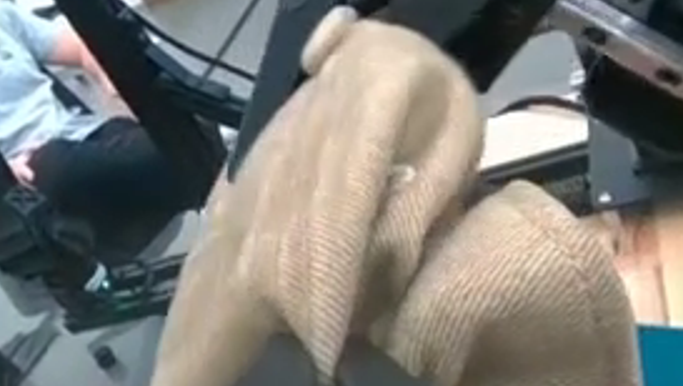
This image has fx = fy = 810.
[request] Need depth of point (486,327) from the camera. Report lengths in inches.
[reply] ~4.3 in.
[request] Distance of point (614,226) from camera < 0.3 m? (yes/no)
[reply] No.
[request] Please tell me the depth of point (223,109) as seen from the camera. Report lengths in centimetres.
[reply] ~67.3 cm.
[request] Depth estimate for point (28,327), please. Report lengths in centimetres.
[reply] ~289.2 cm.
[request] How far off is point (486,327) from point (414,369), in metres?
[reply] ~0.011 m.
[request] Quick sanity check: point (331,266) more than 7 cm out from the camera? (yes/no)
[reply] Yes.
